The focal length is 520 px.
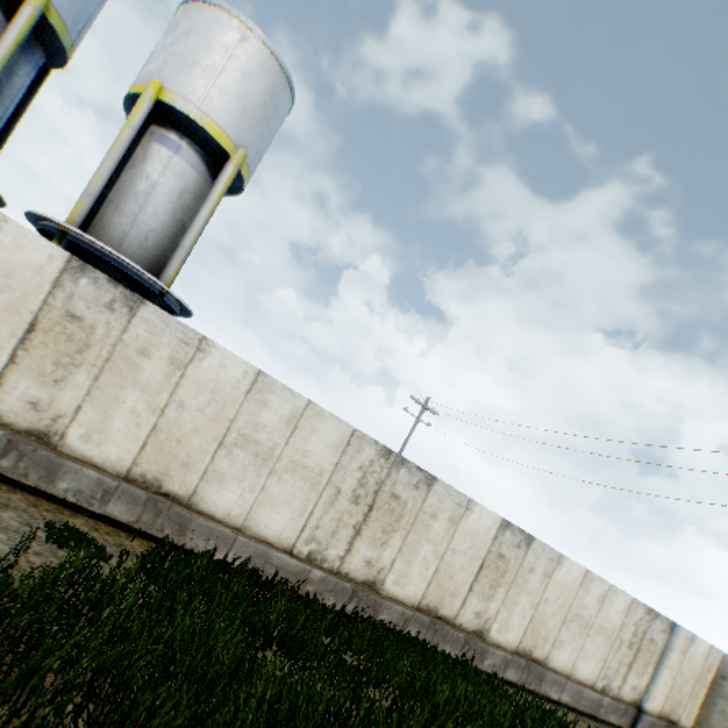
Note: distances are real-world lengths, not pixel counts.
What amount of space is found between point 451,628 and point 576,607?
435 centimetres

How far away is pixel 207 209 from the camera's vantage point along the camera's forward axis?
1535cm

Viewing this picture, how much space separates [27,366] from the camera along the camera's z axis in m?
8.12

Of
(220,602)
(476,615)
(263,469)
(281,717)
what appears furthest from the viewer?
(476,615)

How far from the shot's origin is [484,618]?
1289 cm

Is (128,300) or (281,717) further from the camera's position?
(128,300)

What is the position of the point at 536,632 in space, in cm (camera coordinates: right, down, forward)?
(465, 730, 1378)

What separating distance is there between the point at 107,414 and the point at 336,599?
611 cm

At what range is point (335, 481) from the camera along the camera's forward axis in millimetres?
10806

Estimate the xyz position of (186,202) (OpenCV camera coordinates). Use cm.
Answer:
(-518, -454, 1542)

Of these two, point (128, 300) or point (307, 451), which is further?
point (307, 451)

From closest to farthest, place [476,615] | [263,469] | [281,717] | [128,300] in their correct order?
1. [281,717]
2. [128,300]
3. [263,469]
4. [476,615]

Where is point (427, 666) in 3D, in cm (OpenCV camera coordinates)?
(124, 600, 982)

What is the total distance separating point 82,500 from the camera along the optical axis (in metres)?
8.46

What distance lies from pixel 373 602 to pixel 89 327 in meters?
8.12

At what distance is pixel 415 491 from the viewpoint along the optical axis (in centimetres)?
1178

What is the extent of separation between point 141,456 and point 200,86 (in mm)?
10981

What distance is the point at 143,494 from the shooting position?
893 centimetres

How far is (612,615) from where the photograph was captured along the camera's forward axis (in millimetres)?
15215

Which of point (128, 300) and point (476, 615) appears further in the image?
point (476, 615)

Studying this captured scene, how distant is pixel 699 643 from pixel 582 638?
577 centimetres

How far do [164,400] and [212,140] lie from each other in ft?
30.3

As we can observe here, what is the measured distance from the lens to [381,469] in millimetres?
11334
